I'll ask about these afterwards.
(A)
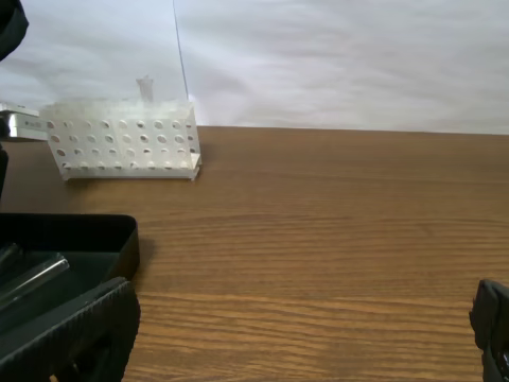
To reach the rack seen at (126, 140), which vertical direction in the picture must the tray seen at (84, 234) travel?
up
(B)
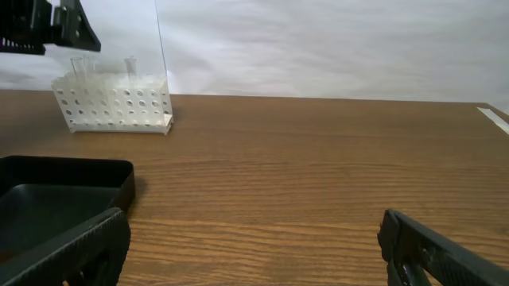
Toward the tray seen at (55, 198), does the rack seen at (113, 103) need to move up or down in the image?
down
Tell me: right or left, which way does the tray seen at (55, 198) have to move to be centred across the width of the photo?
right
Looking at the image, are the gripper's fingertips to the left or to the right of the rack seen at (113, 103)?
right
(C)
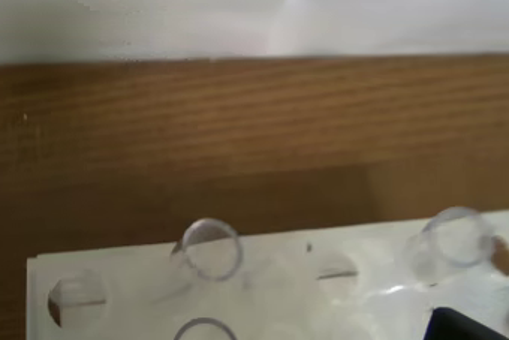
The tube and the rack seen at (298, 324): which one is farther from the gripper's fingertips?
the tube
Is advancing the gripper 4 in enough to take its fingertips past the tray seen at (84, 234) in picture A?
nope
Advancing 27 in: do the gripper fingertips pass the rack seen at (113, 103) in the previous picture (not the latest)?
yep
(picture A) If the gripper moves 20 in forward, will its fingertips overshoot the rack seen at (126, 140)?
yep
